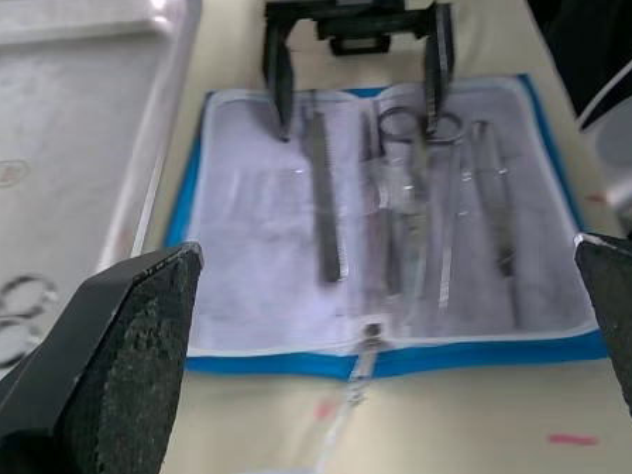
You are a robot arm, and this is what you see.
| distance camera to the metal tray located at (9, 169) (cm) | 31.5 |
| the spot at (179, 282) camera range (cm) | 9.2 |
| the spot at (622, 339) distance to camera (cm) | 8.5 |
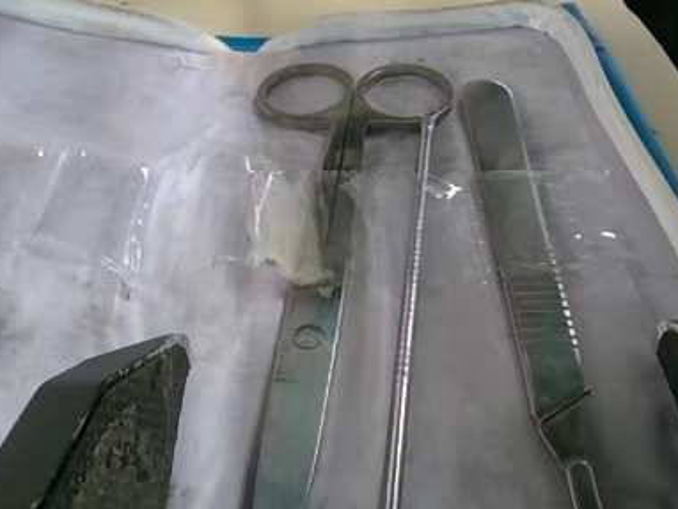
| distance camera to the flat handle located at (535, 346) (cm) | 10.6 |
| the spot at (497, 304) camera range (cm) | 11.3 |
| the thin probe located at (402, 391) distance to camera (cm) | 10.2 |
